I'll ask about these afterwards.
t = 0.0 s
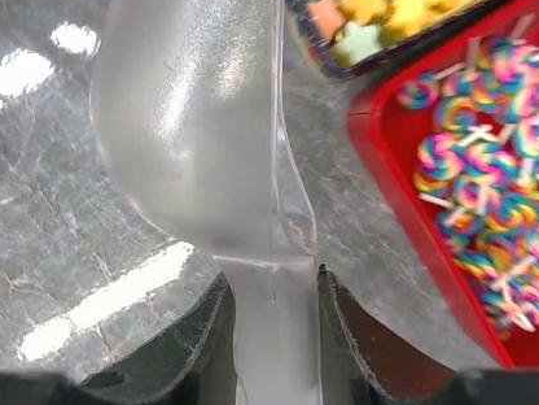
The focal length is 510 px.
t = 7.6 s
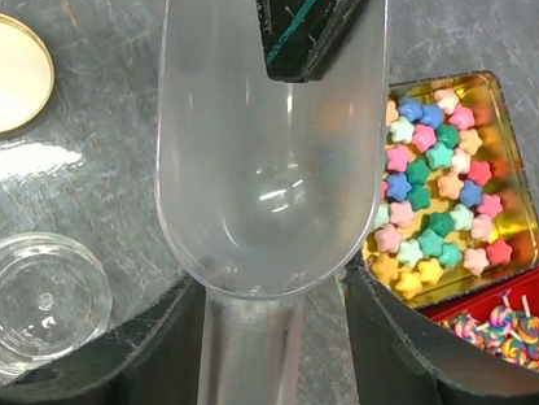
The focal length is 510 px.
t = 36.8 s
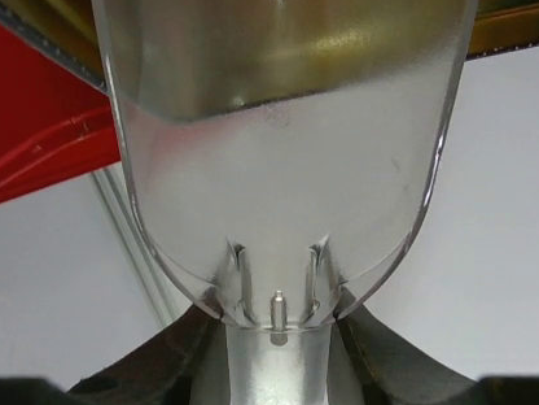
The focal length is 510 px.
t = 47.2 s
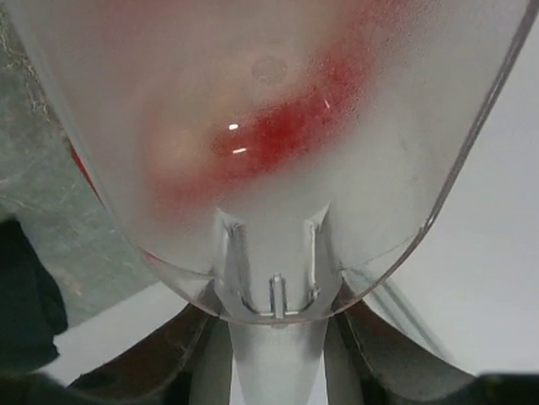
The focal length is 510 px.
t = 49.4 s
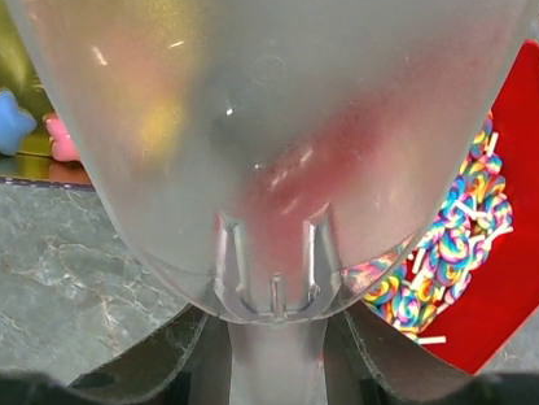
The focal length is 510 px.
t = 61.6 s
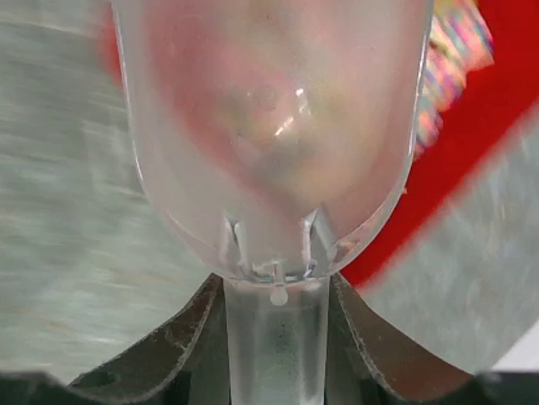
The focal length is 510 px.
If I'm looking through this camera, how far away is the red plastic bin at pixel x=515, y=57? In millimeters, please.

302 millimeters

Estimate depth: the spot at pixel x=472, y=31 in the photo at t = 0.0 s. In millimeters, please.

233 millimeters

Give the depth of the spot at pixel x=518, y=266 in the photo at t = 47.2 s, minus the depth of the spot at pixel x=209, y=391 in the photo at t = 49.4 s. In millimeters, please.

451 millimeters

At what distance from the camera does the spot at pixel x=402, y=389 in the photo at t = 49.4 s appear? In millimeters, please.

63 millimeters

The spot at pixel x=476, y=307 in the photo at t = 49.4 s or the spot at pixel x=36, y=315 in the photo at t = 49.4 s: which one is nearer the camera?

the spot at pixel x=36, y=315 in the photo at t = 49.4 s

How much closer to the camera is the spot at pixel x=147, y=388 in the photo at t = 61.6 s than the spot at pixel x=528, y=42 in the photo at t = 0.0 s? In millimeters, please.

214 millimeters

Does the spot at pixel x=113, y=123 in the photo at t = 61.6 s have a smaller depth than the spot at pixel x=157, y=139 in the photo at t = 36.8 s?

no

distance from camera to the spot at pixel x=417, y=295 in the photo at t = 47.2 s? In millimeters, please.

677 millimeters

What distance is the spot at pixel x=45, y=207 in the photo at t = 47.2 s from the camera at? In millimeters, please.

322 millimeters

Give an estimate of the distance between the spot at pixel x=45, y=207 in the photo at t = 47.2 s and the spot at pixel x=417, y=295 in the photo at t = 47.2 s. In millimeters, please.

508 millimeters

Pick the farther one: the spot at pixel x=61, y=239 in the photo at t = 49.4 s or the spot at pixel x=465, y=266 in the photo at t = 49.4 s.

the spot at pixel x=465, y=266 in the photo at t = 49.4 s

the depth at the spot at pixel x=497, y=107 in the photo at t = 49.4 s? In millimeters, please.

314 millimeters

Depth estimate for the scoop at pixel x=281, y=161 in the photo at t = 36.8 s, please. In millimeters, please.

90 millimeters

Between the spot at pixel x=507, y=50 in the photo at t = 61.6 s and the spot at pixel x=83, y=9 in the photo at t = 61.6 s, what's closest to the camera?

the spot at pixel x=83, y=9 in the photo at t = 61.6 s

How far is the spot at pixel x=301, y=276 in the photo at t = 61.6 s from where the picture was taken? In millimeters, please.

122 millimeters

